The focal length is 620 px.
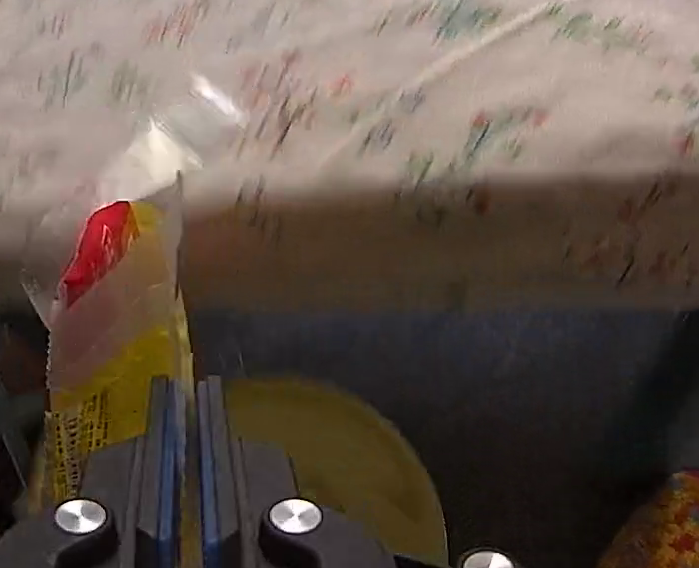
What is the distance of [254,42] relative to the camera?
258 millimetres

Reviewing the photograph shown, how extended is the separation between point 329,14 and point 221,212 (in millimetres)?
112

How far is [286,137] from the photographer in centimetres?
21.7

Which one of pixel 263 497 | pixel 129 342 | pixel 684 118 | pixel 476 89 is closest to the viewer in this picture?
pixel 263 497

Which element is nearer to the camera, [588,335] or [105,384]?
[105,384]

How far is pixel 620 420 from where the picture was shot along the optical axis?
53.2 centimetres

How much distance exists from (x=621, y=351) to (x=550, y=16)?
43.3cm

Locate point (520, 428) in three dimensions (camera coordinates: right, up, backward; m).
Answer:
(0.166, -0.134, -0.556)

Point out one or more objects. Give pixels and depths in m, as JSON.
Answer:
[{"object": "glossy plastic wrapper", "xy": [114, 323], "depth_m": 0.145}]

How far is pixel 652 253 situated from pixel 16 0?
17.78 inches

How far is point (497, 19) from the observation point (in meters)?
0.220

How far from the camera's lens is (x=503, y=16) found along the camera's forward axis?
22.0 centimetres

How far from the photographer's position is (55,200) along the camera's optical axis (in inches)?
9.38

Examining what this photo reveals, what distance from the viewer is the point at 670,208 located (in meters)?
0.159

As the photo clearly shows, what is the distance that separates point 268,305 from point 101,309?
0.063m

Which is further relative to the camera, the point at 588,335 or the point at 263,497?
the point at 588,335

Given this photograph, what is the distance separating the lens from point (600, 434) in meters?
0.530

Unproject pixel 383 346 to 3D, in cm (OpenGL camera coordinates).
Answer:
(3.7, -6.5, -63.8)
